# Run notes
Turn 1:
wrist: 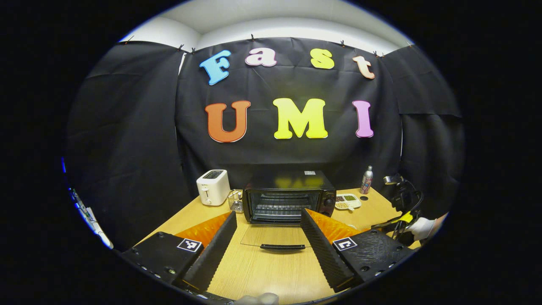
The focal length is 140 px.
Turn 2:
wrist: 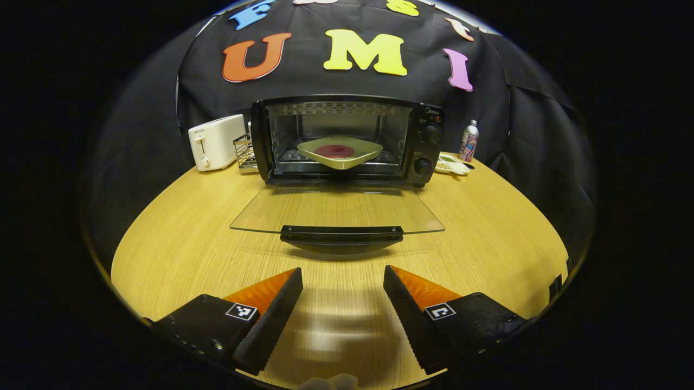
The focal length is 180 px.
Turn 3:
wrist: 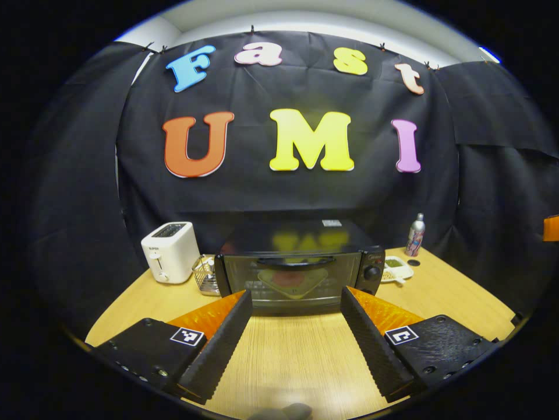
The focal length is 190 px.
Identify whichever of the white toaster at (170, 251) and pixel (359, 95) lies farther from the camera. Pixel (359, 95)
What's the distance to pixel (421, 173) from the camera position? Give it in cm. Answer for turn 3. 75.5 cm
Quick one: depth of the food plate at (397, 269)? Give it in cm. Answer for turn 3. 50.5 cm
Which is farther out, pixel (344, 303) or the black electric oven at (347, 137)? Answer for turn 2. The black electric oven at (347, 137)
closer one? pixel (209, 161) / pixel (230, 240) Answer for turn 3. Pixel (230, 240)
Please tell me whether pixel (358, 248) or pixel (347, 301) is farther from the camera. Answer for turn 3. Pixel (358, 248)
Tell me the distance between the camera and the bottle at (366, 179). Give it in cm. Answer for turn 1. 65.4 cm
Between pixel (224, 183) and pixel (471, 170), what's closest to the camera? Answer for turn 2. Pixel (224, 183)
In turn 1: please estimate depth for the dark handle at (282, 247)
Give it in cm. 35.3 cm
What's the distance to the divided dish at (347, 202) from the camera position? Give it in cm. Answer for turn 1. 60.0 cm
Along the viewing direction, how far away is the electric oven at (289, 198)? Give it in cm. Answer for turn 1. 66.6 cm
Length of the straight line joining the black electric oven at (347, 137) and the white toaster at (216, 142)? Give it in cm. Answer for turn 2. 37.5 cm
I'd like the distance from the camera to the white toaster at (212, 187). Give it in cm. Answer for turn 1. 62.0 cm
